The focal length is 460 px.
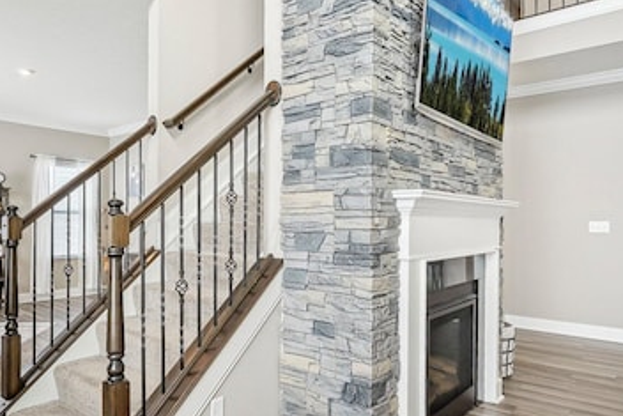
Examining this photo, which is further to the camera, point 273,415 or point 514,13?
point 514,13

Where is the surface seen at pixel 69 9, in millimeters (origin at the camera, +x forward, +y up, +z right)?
(3362, 1529, -1879)

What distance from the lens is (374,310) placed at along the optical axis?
2107mm

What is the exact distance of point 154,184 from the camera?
133 inches

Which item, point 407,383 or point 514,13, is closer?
point 407,383

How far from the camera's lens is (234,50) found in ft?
12.7

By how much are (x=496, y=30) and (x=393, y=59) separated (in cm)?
131

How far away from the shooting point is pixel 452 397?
3085 millimetres

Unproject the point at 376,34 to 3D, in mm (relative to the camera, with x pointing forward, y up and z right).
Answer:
(2150, 744, 247)

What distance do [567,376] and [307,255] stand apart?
3011 mm

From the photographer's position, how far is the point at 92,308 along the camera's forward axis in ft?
8.49

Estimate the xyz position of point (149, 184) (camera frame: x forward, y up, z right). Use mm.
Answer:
(3504, 178, -1303)

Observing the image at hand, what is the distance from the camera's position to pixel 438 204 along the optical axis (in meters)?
2.53

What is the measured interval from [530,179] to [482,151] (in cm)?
295

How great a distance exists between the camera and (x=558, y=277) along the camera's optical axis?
19.1 ft

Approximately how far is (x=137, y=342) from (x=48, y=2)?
8.58ft

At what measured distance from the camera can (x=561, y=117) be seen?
5914 mm

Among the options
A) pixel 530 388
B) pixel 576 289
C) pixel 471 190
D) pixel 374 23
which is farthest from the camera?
pixel 576 289

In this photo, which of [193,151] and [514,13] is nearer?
[193,151]

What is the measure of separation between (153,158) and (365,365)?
7.04ft

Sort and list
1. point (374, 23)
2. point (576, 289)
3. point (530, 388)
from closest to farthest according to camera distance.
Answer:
point (374, 23)
point (530, 388)
point (576, 289)

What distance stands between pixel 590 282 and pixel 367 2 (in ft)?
15.6

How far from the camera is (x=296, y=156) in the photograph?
2.35 metres
